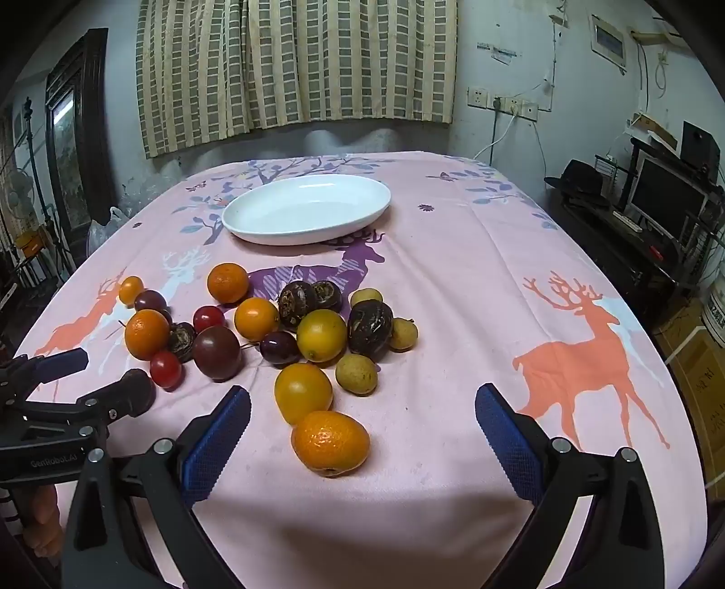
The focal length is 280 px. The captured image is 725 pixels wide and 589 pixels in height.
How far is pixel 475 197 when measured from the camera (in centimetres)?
45.9

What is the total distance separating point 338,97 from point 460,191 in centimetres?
71.8

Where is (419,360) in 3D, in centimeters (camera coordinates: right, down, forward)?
(4.2, 4.0, 20.6)

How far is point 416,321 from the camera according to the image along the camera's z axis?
238mm

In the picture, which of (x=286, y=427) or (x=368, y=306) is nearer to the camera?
(x=286, y=427)

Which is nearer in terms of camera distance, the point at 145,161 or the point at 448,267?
the point at 448,267

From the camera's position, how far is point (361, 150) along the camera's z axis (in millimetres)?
1048

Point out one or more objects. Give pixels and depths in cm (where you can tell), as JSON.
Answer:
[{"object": "small mandarin", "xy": [330, 442], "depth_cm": 12.8}, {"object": "monitor", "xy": [666, 199]}, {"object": "yellow kumquat", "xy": [302, 392], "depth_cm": 15.8}]

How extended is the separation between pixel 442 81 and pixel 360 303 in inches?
39.94

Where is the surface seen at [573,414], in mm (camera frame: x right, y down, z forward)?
(156, 79, 154)

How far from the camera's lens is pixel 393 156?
0.676m

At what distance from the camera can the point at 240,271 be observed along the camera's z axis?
10.20 inches

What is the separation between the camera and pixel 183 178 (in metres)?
1.092

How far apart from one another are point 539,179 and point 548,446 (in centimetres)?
139.4

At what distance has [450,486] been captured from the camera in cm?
13.4

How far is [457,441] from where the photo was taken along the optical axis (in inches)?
6.14

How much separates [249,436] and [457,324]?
18.4cm

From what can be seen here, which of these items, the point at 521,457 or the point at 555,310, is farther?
the point at 555,310
